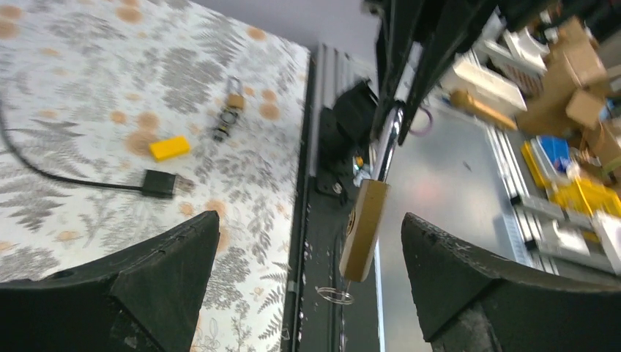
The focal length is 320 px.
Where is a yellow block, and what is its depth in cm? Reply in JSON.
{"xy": [169, 148], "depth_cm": 44.8}
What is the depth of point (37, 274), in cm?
32.9
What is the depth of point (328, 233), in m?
0.49
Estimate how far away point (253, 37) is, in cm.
66.5
